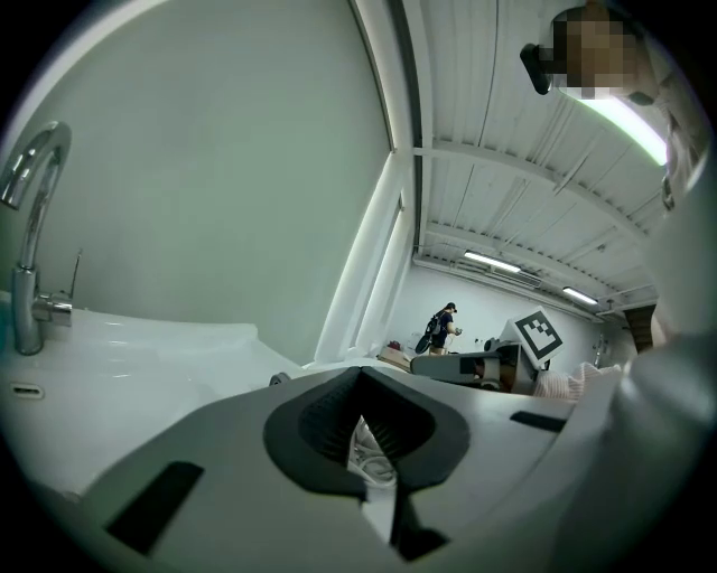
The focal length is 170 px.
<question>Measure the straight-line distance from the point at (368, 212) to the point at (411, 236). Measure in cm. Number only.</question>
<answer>193.5</answer>
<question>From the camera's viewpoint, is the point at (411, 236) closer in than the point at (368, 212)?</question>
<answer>No</answer>
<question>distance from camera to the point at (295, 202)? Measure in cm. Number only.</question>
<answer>66.5</answer>
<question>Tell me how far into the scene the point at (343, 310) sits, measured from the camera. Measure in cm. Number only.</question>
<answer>121.3</answer>
